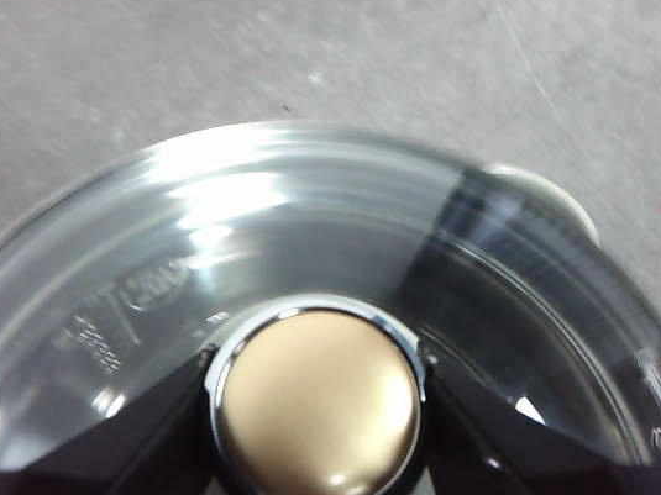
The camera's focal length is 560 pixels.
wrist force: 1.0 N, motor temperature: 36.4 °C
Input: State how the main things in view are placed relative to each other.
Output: The knob is on top of the clear lid.
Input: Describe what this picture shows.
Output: A blurry close-up of a round, shiny clear lid with a gold-coloured knob, seen from above against a grey surface.
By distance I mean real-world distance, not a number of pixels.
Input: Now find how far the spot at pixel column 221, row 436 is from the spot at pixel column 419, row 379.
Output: 4.1 cm.
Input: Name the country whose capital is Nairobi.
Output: Kenya
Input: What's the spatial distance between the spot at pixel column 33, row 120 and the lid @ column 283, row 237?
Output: 29.6 cm.
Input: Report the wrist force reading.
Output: 1.0 N
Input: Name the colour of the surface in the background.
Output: Grey
